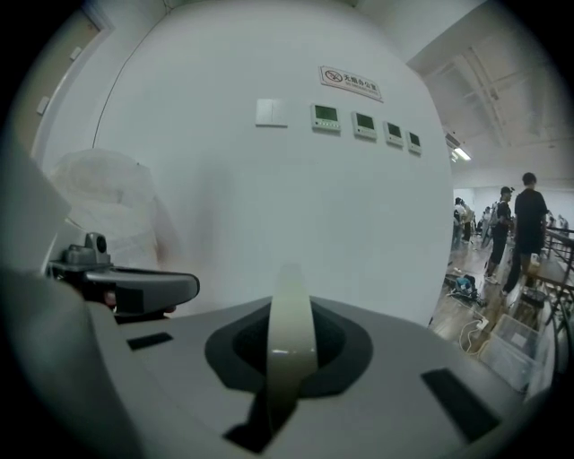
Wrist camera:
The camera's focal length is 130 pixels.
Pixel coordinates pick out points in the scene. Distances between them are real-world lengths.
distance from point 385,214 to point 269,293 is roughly 0.429 meters
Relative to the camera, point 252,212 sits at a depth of 0.323 meters.
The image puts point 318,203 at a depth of 0.346 meters.
